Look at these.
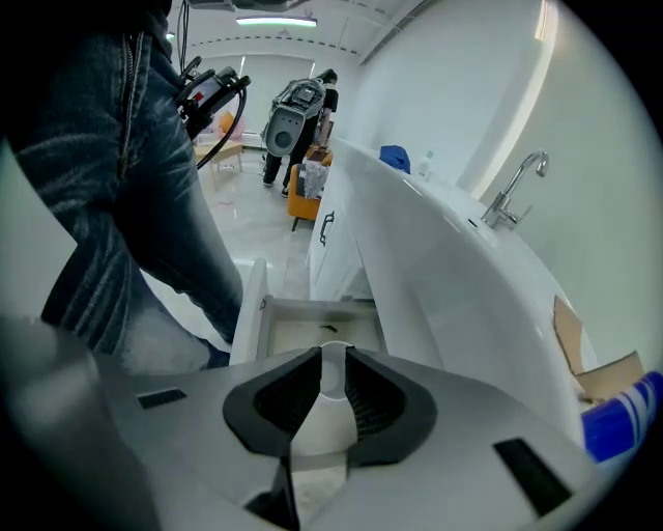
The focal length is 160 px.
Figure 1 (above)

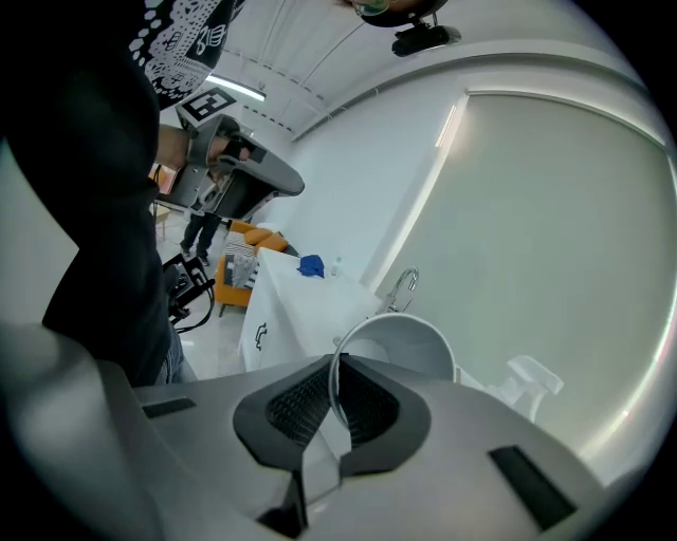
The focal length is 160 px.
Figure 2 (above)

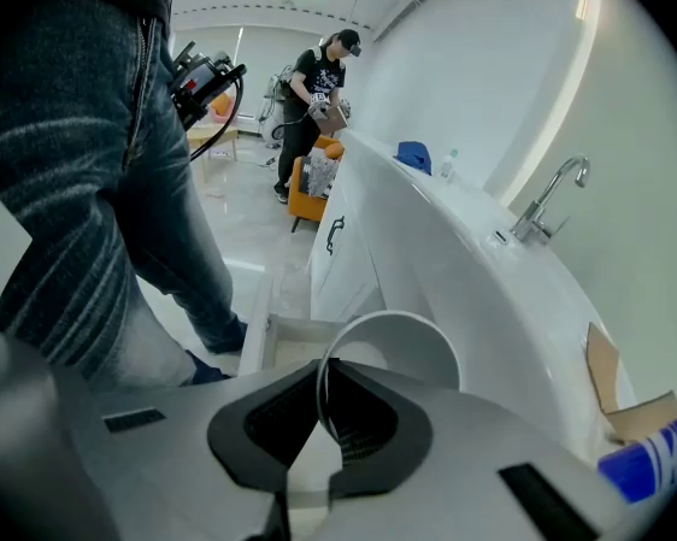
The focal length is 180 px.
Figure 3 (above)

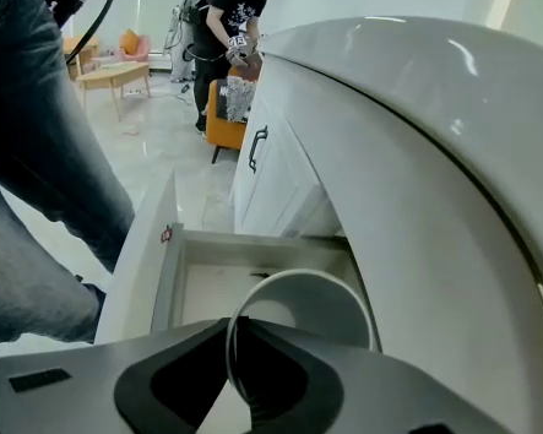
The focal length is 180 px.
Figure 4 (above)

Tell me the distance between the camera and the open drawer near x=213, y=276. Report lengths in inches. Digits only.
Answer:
8.9
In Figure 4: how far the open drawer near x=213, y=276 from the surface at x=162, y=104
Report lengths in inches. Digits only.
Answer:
94.2
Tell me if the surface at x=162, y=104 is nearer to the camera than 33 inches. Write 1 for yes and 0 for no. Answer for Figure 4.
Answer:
0
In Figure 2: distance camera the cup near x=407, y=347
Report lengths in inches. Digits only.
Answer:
4.6
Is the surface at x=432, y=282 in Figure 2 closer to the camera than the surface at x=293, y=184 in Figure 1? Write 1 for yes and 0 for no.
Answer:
1
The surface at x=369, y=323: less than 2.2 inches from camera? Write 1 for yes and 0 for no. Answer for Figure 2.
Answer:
0
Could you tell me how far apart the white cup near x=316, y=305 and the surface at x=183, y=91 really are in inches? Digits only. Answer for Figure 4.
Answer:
121.6
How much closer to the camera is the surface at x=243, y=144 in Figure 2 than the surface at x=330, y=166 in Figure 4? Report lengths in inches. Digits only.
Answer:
2.9
